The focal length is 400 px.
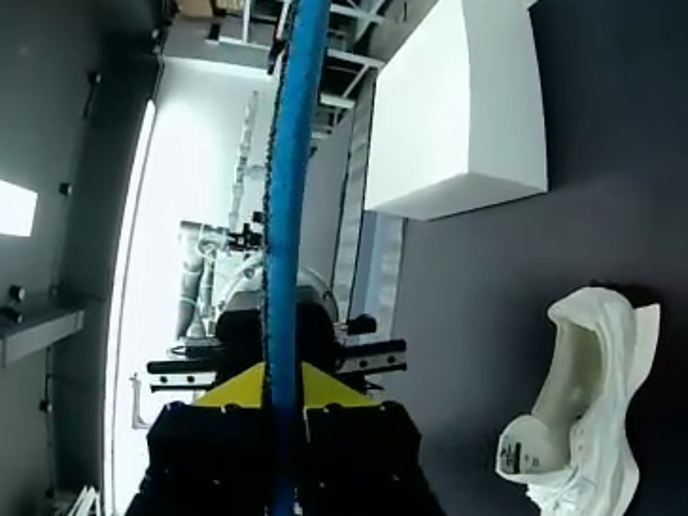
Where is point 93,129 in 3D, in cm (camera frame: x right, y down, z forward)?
(-313.0, -159.1, 409.4)

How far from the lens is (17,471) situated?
114.77 inches

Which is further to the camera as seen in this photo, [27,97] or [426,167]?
[27,97]

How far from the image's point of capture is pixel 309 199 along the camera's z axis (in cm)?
226.2

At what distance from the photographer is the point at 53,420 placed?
3.967 meters

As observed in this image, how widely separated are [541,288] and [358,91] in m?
4.142

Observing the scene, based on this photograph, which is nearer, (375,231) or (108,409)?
(375,231)

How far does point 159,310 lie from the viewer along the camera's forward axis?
14.882ft

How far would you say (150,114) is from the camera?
4.326 m

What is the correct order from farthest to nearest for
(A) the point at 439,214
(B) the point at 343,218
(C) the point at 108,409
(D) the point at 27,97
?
(C) the point at 108,409 → (D) the point at 27,97 → (B) the point at 343,218 → (A) the point at 439,214

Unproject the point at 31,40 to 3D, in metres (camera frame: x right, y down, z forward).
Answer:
(-2.728, -1.904, 2.305)

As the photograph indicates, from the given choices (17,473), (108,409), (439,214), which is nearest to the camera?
(439,214)

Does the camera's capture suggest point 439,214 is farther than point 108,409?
No

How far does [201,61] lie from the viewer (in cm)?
441.3

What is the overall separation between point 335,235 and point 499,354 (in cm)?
110.0

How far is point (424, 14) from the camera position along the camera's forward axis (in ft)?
8.892

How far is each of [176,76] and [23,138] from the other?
7.649 feet

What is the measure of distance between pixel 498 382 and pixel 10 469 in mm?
4950

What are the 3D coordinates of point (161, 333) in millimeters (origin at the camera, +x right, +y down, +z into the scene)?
(-2240, 991, 4538)

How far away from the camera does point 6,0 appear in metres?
1.728

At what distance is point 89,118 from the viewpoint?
4.063 metres

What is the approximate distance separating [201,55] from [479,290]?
5.043m

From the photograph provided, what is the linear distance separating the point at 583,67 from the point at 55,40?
4.317 m
